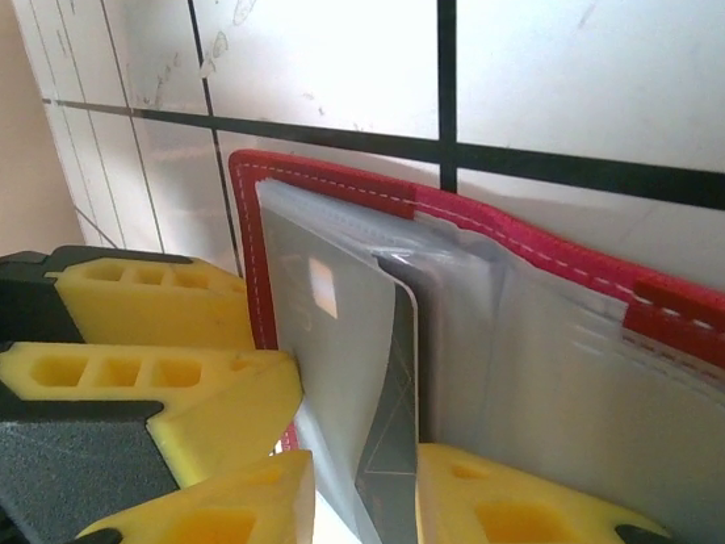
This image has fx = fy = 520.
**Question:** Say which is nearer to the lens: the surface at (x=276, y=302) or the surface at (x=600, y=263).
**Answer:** the surface at (x=600, y=263)

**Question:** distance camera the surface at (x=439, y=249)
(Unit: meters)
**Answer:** roughly 0.080 m

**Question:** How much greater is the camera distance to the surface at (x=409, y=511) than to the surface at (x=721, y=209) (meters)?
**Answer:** roughly 0.048 m

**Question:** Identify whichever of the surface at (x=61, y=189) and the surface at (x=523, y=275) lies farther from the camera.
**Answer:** the surface at (x=61, y=189)

